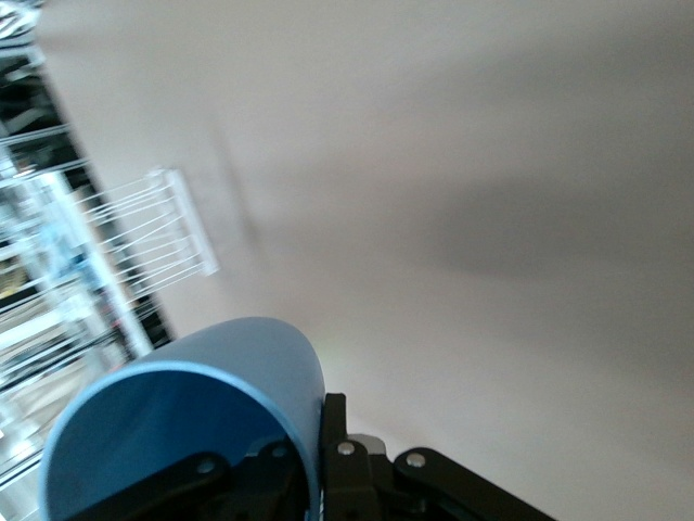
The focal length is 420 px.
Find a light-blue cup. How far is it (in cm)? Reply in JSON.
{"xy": [236, 384], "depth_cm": 11.3}
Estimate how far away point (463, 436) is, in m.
0.51
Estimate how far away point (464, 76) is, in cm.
30.7
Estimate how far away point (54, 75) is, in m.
1.23
